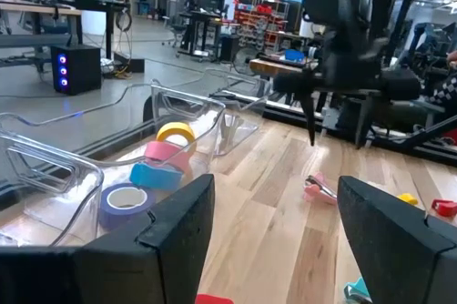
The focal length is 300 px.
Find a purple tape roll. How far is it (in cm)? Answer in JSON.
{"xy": [128, 199], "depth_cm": 33.4}
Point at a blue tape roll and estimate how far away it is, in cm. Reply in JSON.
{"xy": [151, 177], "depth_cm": 36.3}
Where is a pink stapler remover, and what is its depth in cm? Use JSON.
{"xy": [317, 190], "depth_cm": 46.2}
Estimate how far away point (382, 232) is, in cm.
7.7
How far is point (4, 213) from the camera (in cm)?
32.0
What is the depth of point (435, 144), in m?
0.753
